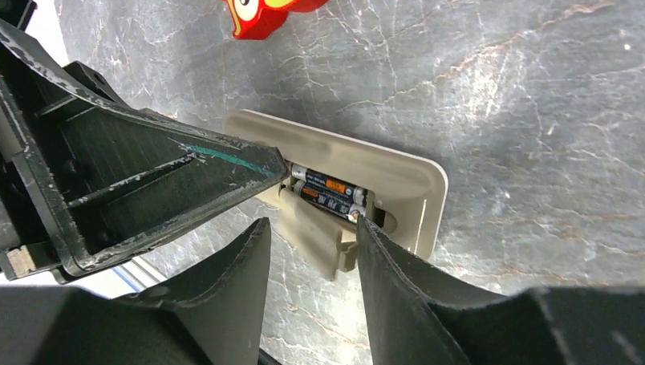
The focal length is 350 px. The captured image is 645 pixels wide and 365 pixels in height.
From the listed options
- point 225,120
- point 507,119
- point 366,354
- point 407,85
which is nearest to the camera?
point 507,119

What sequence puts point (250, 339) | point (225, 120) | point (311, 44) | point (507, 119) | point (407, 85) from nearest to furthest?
point (250, 339)
point (507, 119)
point (407, 85)
point (311, 44)
point (225, 120)

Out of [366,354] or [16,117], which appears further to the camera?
[366,354]

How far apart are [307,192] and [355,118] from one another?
4.3 cm

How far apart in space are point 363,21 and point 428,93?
4.3cm

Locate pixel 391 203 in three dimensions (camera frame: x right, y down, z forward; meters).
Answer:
(0.030, 0.009, 0.153)

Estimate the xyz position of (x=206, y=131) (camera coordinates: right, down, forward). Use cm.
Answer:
(-4.7, -2.1, 13.8)

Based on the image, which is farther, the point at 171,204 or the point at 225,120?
the point at 225,120

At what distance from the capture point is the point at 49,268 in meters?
0.115

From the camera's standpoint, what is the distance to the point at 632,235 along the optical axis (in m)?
0.112

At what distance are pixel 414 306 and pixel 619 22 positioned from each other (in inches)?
4.09

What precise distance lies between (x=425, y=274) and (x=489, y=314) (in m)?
0.044

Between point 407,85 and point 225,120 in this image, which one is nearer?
point 407,85

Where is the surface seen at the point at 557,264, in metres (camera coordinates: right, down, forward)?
(0.086, 0.030, 0.128)

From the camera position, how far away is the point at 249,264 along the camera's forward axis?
0.098m

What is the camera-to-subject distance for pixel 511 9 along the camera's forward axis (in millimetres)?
115

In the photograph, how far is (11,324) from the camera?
0.103 ft

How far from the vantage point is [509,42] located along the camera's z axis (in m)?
0.118

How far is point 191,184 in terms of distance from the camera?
0.443 ft

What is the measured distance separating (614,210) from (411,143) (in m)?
0.073

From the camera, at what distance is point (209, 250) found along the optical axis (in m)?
0.298

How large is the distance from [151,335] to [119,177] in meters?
0.103

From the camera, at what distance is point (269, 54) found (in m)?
0.189
